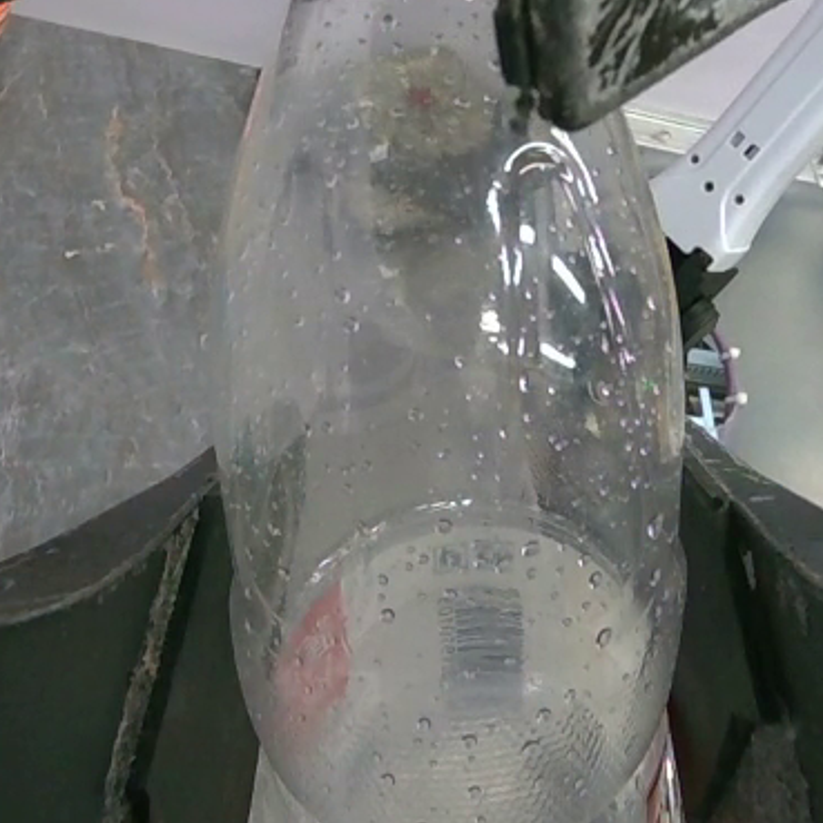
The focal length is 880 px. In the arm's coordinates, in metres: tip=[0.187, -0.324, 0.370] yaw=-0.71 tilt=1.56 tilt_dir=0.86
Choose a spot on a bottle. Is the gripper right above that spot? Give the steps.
Bottle: at (444, 395)
Spot straight below the gripper: (314, 802)
Error right in the picture ≈ -0.015 m (measured in the arm's xy plane; from this camera angle, the point appears right of the landing spot)
Error up in the picture ≈ -0.034 m (measured in the arm's xy plane; from this camera angle, the point appears above the landing spot)
Picture right, in the arm's axes = (cos(yaw), sin(yaw)) = (cos(-0.71), sin(-0.71)) = (0.758, -0.652)
Picture up, in the arm's axes = (-sin(yaw), cos(yaw)) = (0.652, 0.758)
Move = error right * picture right + error up * picture up = -0.015 * (0.758, -0.652) + (-0.034) * (0.652, 0.758) = (-0.034, -0.016) m
New position = tip + move = (0.187, -0.324) + (-0.034, -0.016) = (0.153, -0.340) m
Length of the move = sqrt((-0.034)^2 + (-0.016)^2) = 0.038 m
Lined up (within 0.02 m)? 0.038 >= 0.02, so no
